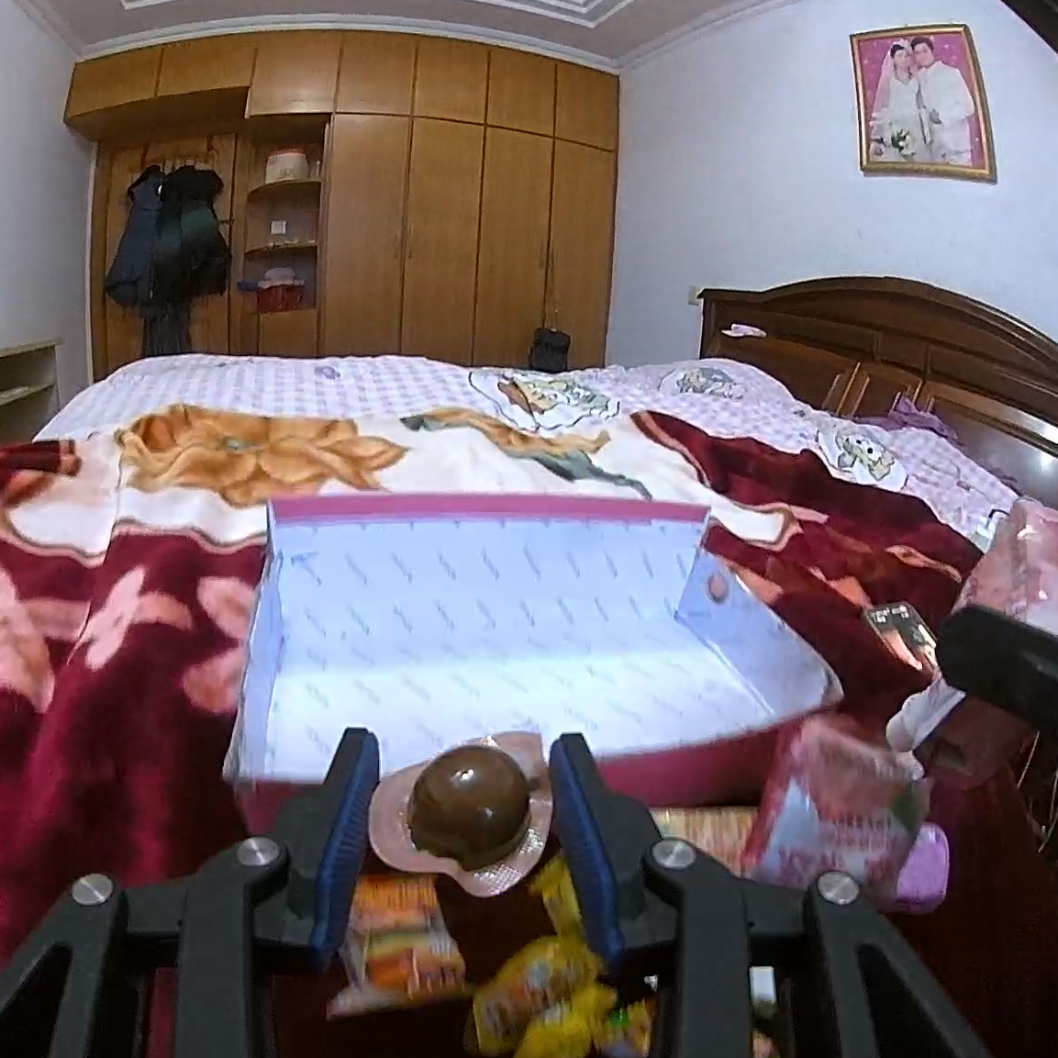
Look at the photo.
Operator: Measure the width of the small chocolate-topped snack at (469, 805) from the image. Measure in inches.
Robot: 0.9 inches
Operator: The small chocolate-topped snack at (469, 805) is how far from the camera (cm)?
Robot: 10.2 centimeters
